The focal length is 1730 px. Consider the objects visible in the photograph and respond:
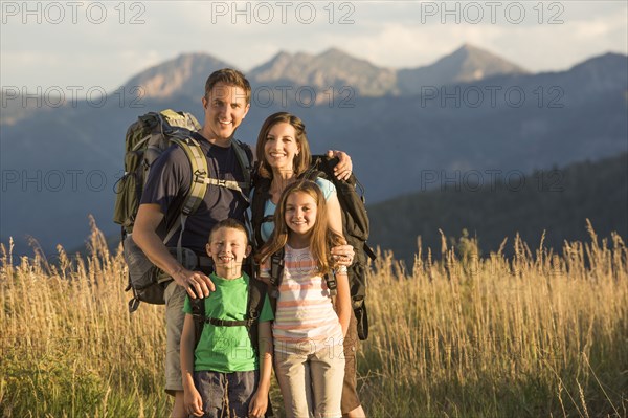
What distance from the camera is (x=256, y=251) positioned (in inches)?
320

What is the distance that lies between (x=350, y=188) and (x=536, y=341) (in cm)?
502

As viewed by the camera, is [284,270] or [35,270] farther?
[35,270]

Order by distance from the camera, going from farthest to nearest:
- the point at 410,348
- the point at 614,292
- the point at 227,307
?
the point at 614,292 → the point at 410,348 → the point at 227,307

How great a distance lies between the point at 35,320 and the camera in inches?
482

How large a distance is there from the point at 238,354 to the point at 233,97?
1.19m

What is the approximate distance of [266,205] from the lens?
8258mm

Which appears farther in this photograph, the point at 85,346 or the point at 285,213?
the point at 85,346

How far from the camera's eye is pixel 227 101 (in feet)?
26.3

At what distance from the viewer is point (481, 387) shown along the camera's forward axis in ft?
40.5

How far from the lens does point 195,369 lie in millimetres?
7855

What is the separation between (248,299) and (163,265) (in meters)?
0.48

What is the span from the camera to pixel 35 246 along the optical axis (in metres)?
14.0

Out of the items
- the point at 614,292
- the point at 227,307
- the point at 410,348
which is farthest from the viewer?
the point at 614,292

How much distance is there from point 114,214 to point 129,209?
3.9 inches

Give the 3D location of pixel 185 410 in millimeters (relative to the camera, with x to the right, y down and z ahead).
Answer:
(-591, 926, 7977)

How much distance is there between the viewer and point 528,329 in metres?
13.4

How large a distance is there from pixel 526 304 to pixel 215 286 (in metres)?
5.93

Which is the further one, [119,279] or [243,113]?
[119,279]

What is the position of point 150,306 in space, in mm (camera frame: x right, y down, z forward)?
(-1302, 774, 13750)

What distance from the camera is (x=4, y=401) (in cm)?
1045

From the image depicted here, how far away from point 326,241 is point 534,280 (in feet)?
23.2

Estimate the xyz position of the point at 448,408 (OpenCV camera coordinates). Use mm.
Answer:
(931, 1377, 11977)
